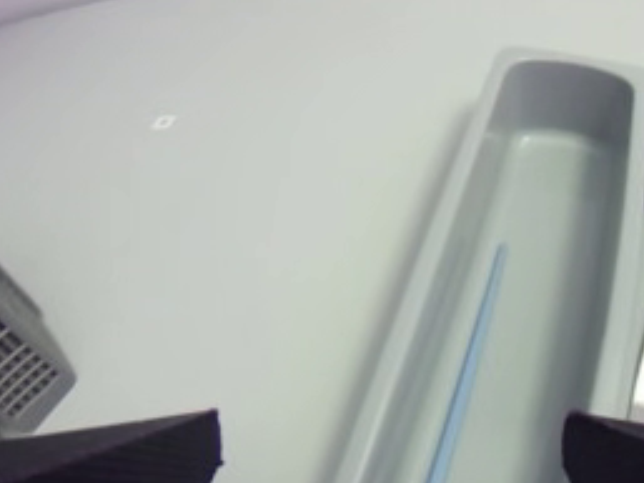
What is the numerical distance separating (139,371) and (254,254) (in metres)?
0.095

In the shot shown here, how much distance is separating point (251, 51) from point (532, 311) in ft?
1.143

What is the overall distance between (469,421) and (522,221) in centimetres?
12.2

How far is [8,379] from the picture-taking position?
0.880ft

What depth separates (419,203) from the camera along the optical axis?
330mm

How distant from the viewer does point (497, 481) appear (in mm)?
218

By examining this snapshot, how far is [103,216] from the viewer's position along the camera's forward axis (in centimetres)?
39.1

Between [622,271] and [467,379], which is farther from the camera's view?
[467,379]

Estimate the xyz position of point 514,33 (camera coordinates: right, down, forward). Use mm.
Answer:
(154, -174, 429)

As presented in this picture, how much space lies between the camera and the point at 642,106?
10.39 inches

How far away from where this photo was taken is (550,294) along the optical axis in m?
0.270

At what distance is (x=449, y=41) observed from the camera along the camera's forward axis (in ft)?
1.432

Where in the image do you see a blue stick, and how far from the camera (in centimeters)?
(452,421), 23.8 centimeters

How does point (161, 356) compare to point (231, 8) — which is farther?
point (231, 8)

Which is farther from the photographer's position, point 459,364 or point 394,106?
point 394,106

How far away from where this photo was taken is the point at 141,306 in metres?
0.328

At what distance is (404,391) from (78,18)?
27.12 inches

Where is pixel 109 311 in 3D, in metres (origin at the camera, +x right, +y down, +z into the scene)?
(-0.132, 0.041, 0.332)
